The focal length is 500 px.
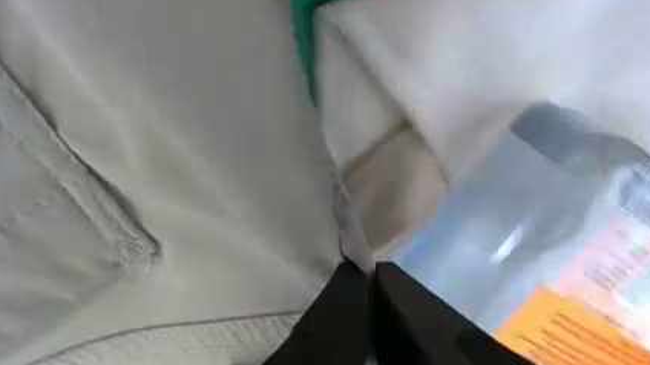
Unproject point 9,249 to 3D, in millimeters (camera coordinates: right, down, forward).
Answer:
(-83, 18, 128)

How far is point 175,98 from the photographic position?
122mm

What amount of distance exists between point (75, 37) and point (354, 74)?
0.07m

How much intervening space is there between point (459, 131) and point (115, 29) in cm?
9.4

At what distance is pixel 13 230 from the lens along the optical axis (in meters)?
0.13

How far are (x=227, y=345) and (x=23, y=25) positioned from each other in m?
0.10

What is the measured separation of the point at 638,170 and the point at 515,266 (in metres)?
0.04

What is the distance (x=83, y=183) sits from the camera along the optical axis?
0.418 feet

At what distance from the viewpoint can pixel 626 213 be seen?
130 millimetres

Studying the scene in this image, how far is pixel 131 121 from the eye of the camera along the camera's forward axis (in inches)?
4.81

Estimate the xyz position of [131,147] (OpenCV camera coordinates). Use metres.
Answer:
(-0.049, -0.009, 0.125)

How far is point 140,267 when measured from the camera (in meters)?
0.14

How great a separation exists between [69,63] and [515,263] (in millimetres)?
122

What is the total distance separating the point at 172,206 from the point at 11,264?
4.5 cm

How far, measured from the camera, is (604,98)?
0.16 metres

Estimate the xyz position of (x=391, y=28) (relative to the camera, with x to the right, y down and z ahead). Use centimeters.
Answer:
(1.7, -4.0, 13.2)

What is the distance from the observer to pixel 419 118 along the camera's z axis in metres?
0.14

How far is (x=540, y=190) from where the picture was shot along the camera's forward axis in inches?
5.24
